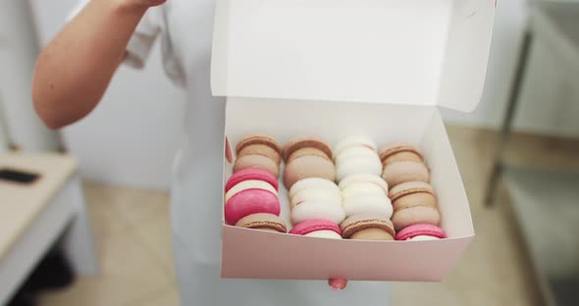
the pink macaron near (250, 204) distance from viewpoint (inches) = 25
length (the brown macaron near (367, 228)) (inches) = 2
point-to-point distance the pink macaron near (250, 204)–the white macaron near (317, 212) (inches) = 2
